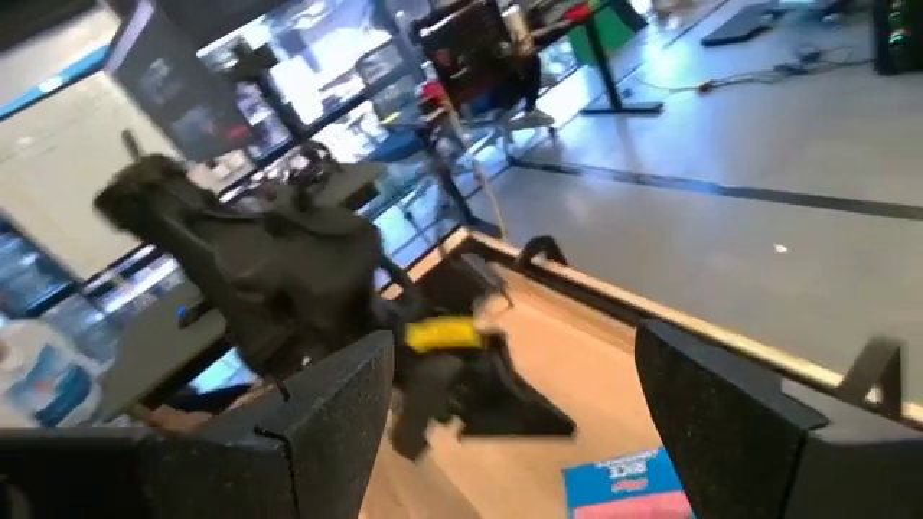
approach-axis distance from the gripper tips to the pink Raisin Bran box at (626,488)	17.5 cm
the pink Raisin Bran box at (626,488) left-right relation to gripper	right
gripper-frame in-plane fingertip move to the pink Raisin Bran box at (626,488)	right 10.7 cm, then down 22.9 cm
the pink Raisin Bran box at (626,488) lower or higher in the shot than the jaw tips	lower
